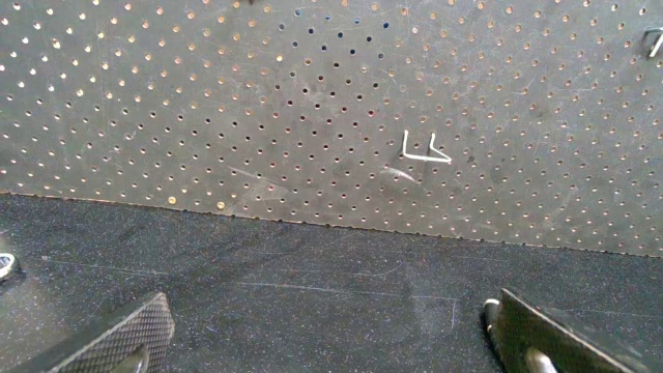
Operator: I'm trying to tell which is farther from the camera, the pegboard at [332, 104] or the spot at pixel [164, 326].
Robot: the pegboard at [332, 104]
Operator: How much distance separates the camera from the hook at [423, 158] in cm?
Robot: roughly 33.2 centimetres
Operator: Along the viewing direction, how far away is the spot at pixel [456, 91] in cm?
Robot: roughly 31.8 centimetres
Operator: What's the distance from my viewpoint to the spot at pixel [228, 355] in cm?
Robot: roughly 24.1 centimetres
